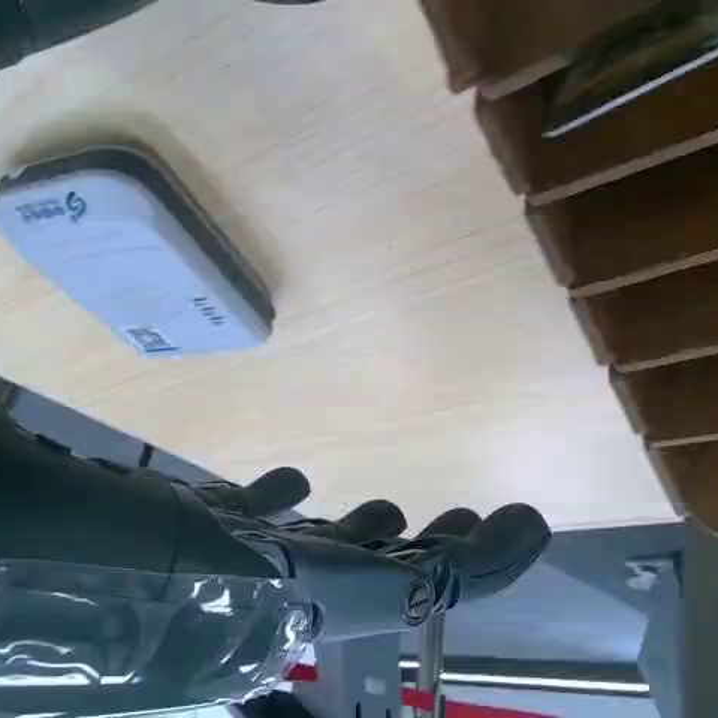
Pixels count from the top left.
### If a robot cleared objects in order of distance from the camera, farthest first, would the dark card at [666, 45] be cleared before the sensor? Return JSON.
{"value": "no"}

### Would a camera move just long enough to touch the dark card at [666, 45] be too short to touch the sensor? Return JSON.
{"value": "yes"}

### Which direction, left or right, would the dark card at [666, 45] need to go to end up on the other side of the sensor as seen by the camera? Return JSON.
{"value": "left"}

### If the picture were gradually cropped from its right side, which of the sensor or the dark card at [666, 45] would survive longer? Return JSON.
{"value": "the sensor"}

